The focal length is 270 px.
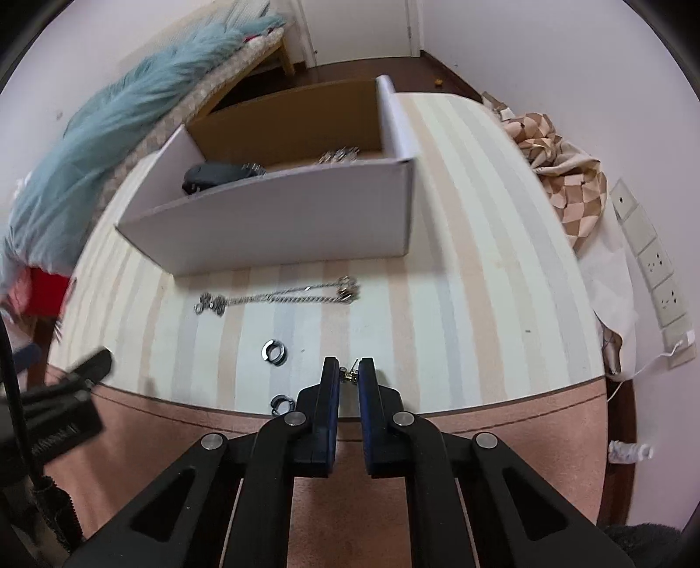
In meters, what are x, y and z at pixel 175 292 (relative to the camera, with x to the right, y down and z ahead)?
(-0.132, -0.004, 0.176)

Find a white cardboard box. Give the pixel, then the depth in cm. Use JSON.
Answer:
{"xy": [285, 219], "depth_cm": 13.0}

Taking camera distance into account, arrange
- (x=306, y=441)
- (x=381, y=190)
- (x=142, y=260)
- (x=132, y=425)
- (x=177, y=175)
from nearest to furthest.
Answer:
(x=306, y=441) < (x=381, y=190) < (x=132, y=425) < (x=177, y=175) < (x=142, y=260)

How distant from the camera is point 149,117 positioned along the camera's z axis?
37.6 cm

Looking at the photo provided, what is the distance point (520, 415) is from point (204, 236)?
0.200 m

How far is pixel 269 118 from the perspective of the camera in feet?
0.586

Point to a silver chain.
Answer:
(280, 299)

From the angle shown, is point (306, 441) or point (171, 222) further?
point (171, 222)

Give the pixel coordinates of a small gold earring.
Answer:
[350,372]

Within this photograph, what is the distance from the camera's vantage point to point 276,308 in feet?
0.514

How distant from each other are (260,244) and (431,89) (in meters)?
1.597

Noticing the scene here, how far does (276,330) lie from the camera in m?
0.151

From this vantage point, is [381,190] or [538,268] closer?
[381,190]

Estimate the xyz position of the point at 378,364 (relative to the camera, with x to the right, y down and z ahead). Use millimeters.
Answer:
(15, 34, 134)

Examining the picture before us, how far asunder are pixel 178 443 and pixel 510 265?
0.777ft

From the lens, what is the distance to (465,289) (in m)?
0.145

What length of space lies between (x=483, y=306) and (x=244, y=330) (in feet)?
0.458

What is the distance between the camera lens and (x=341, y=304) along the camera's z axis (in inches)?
5.98

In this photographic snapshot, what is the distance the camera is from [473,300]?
141mm

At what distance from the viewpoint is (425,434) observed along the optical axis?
6.7 cm
